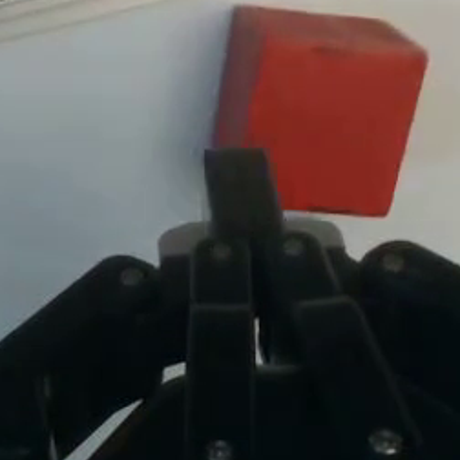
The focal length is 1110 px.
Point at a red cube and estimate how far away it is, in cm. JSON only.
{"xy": [318, 92], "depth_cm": 30.9}
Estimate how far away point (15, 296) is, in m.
0.39
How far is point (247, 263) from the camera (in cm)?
17.6
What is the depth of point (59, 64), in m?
0.35
